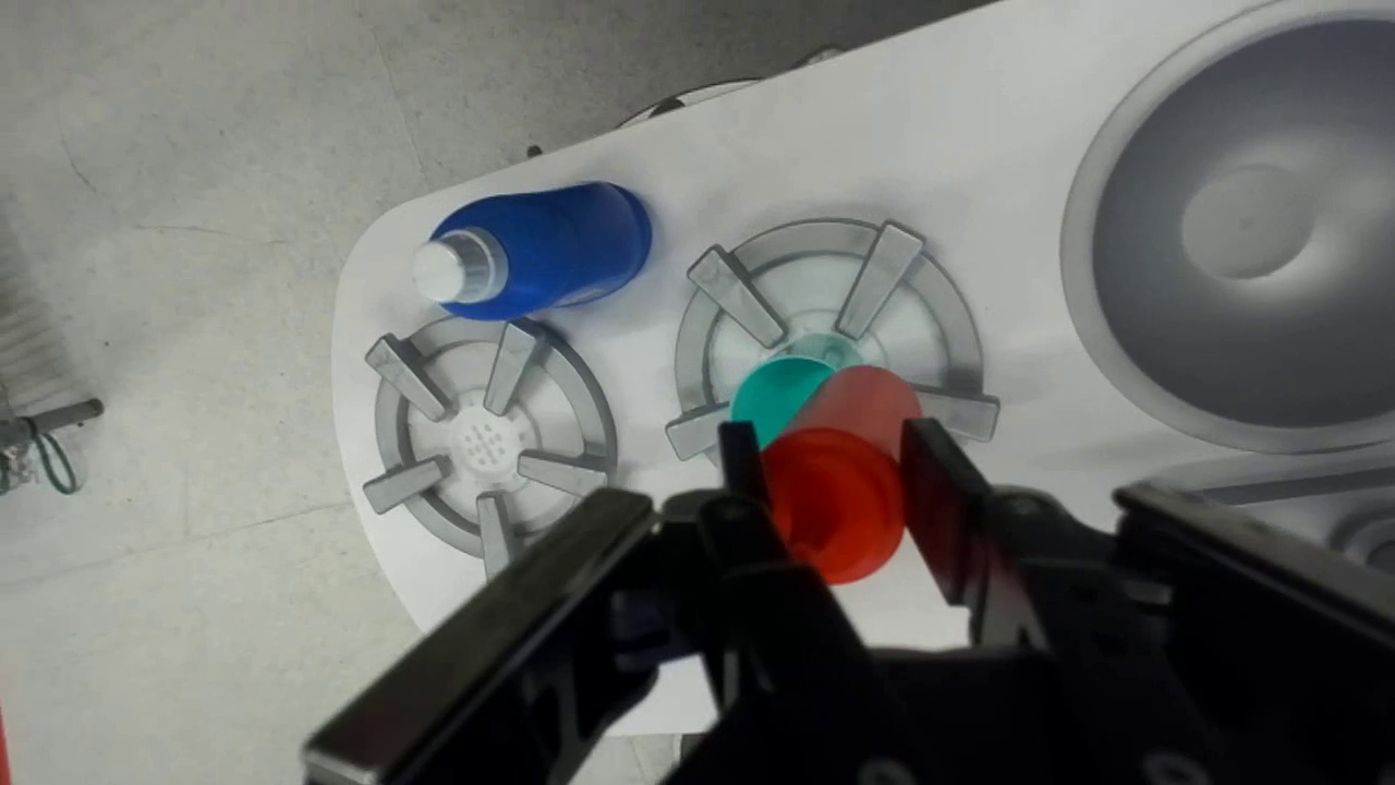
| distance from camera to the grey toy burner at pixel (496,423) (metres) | 0.39 |
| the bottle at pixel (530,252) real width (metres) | 0.04 |
